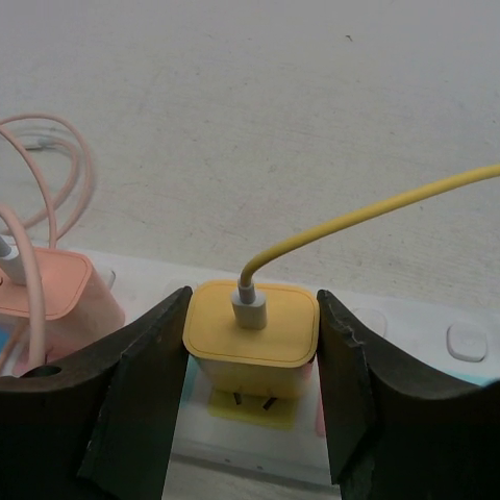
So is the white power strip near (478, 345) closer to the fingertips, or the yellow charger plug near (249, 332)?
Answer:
The yellow charger plug.
